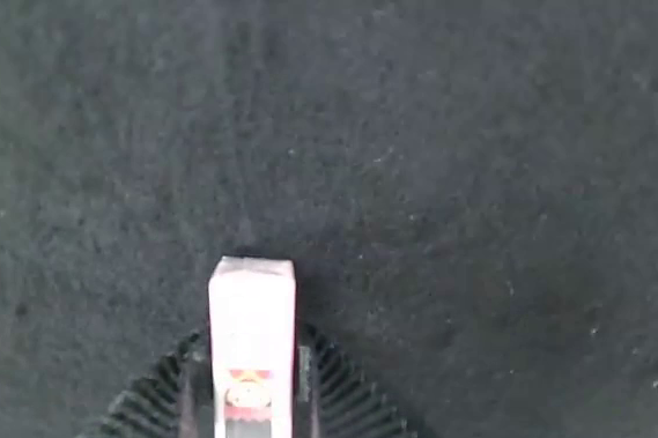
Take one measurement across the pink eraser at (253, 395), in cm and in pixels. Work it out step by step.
Physical size ≈ 1.8 cm
Edge pixels: (214, 394), (291, 396)
Size in the image = √((291 - 214)² + (396 - 394)²) = 77 px
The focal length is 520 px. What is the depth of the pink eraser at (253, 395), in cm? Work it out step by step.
Depth = focal length × physical size / size in the image = 520 × 1.8 / 77 = 12.2 cm
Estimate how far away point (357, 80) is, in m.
0.109
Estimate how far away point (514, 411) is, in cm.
14.4
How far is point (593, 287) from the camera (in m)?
0.130
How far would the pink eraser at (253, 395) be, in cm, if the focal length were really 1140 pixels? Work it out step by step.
Depth = focal length × physical size / size in the image = 1140 × 1.8 / 77 = 26.6 cm
